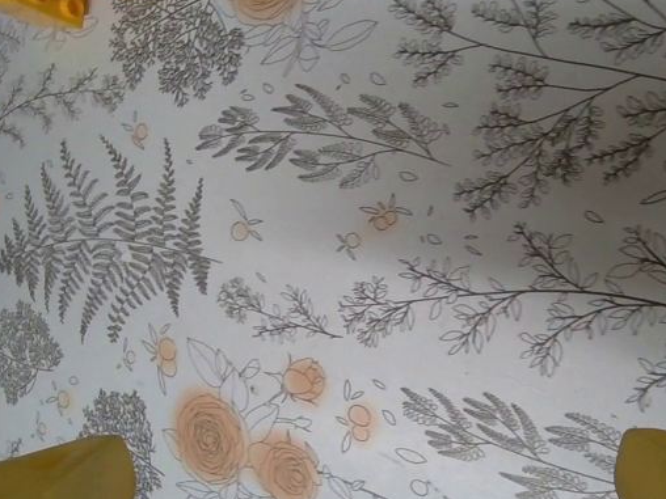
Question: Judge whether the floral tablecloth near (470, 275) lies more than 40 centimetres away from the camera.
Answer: No.

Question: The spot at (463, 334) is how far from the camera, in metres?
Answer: 0.167 metres.

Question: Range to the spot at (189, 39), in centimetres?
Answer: 22.7 centimetres.

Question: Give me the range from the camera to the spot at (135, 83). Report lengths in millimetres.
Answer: 243 millimetres.

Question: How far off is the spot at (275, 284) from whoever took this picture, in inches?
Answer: 8.1 inches.

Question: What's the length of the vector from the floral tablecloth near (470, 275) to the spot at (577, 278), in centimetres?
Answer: 3.3 centimetres.

